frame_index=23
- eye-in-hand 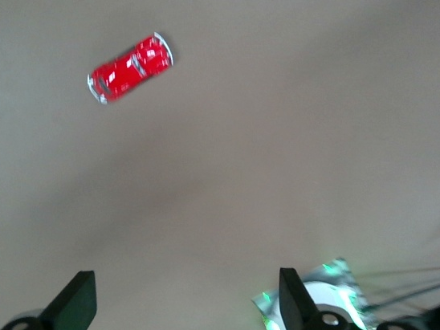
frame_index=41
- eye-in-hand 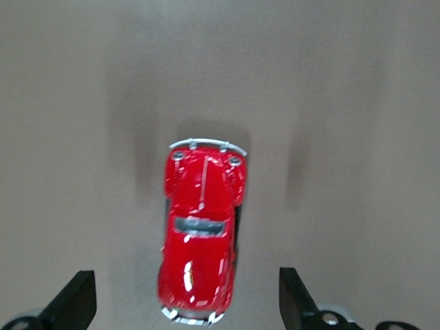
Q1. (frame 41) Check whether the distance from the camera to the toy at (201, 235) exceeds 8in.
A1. No.

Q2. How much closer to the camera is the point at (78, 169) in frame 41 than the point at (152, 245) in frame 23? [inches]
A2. 13.7in.

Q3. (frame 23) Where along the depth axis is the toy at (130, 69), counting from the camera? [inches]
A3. 15.7in.

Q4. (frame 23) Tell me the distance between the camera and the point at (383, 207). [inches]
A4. 22.3in.

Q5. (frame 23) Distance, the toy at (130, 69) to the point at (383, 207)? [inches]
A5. 19.1in.

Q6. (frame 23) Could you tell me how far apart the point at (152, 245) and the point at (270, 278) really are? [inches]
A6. 9.4in.

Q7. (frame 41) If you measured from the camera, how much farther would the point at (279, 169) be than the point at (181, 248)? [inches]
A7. 1.0in.

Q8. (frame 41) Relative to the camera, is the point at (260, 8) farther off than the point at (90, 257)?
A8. No.

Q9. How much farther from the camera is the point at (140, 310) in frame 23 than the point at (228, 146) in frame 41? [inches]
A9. 16.4in.

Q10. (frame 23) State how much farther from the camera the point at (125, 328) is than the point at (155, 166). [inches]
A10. 5.7in.

